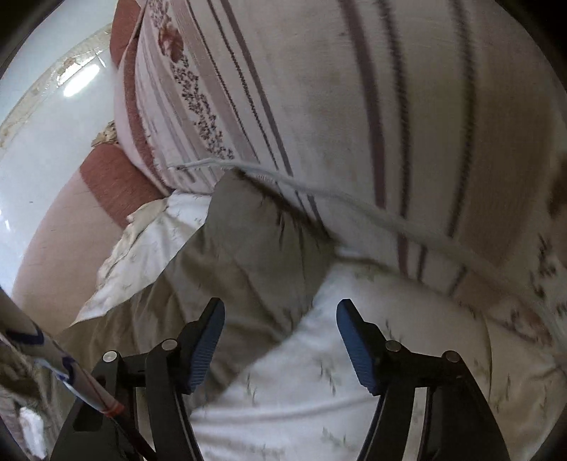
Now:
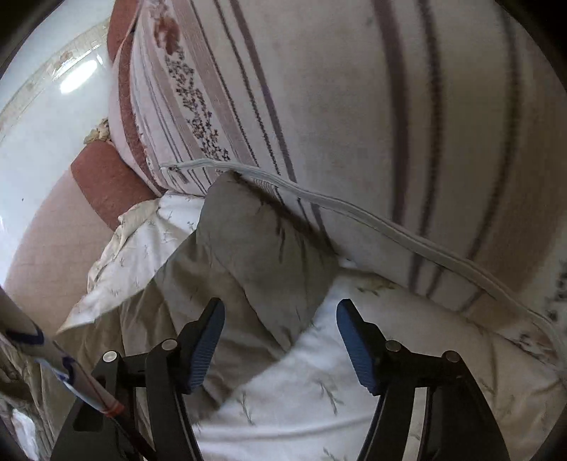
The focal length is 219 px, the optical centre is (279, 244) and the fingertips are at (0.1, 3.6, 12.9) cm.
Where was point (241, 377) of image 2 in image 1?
[246, 359]
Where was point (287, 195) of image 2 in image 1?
[286, 189]
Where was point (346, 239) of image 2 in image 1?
[340, 227]
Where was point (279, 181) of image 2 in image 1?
[278, 176]
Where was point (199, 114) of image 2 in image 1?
[204, 116]
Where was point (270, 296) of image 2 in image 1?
[273, 282]
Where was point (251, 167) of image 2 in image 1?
[253, 164]
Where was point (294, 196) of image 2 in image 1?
[292, 190]
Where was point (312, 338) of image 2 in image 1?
[312, 321]
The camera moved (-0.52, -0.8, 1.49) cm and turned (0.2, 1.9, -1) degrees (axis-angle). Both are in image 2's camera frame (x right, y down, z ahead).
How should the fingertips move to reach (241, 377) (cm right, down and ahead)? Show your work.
In image 1: (246, 359)
Lens distortion: too large to triangulate
Depth ≈ 13.9 cm
Right of the camera ≈ -2.8 cm
Down from the camera ≈ 9.9 cm
From the fingertips = (right, down, depth) − fingertips = (-2.8, 9.9, 13.9) − (0.1, 3.6, 12.9) = (-2.9, 6.3, 1.0) cm
Would closing now pinch that exact spot? no
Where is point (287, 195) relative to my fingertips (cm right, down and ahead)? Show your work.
In image 1: (286, 189)
Lens distortion: small
Without the rotation = (286, 189) rotated by (-0.2, -1.9, 1) degrees = (280, 190)
Parallax in x = 280 − 287 = -7 px, too small to triangulate
Depth ≈ 15.1 cm
Right of the camera = (x − centre x) × depth ÷ focal length = (287 − 279) × 15.1 ÷ 219 = 0.6 cm
Down from the camera = (y − centre y) × depth ÷ focal length = (195 − 244) × 15.1 ÷ 219 = -3.4 cm
From the fingertips = (right, down, depth) − fingertips = (0.6, -3.4, 15.1) − (0.1, 3.6, 12.9) = (0.5, -7.0, 2.2) cm
Would closing now pinch that exact spot? no
